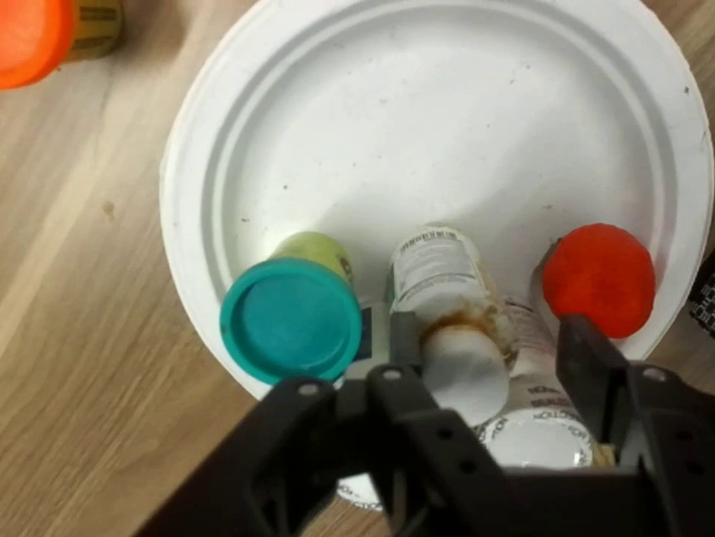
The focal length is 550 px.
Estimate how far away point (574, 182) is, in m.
0.228
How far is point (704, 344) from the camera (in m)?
0.261
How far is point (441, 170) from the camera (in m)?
0.227
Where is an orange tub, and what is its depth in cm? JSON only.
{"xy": [2, 38], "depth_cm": 16.2}
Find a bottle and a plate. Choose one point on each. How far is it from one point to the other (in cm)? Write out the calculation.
Bottle: pixel (437, 273), depth ≈ 18.7 cm
Plate: pixel (463, 126), depth ≈ 21.9 cm
Difference across the image ≈ 6.0 cm
Depth difference = 21.9 − 18.7 = 3.2 cm
Distance = √(difference across the image² + depth difference²) = √(6.0² + 3.2²) = 6.8 cm
